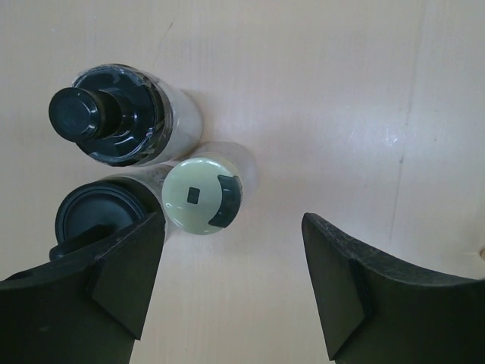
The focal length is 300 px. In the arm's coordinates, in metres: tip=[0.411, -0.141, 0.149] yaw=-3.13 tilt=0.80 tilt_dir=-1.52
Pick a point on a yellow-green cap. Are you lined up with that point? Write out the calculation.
Yellow-green cap: pixel (202, 194)
Where the gripper would land if lowered straight down: (236, 210)
Error right in the image ~ -0.020 m
Error up in the image ~ 0.009 m
Image right, in the arm's axes = (cos(yaw), sin(yaw)) = (cos(-3.13), sin(-3.13)) = (-1.000, -0.012)
Image up, in the arm's axes = (-sin(yaw), cos(yaw)) = (0.012, -1.000)
Move = error right * image right + error up * image up = -0.020 * (-1.000, -0.012) + 0.009 * (0.012, -1.000) = (0.020, -0.009) m
Goal = tip + move = (0.411, -0.141) + (0.020, -0.009) = (0.431, -0.150) m
Length of the move = sqrt(0.020**2 + (-0.009)**2) = 0.022 m
Lined up (within 0.02 m)? 0.022 >= 0.02, so no
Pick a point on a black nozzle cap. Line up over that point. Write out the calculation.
Black nozzle cap: pixel (106, 113)
Where the gripper would land if lowered straight down: (236, 210)
Error right in the image ~ -0.058 m
Error up in the image ~ 0.051 m
Image right, in the arm's axes = (cos(yaw), sin(yaw)) = (cos(-3.13), sin(-3.13)) = (-1.000, -0.012)
Image up, in the arm's axes = (-sin(yaw), cos(yaw)) = (0.012, -1.000)
Move = error right * image right + error up * image up = -0.058 * (-1.000, -0.012) + 0.051 * (0.012, -1.000) = (0.059, -0.050) m
Goal = tip + move = (0.411, -0.141) + (0.059, -0.050) = (0.470, -0.191) m
Length of the move = sqrt(0.059**2 + (-0.050)**2) = 0.077 m
Lined up before moving (within 0.02 m)? 0.077 >= 0.02, so no
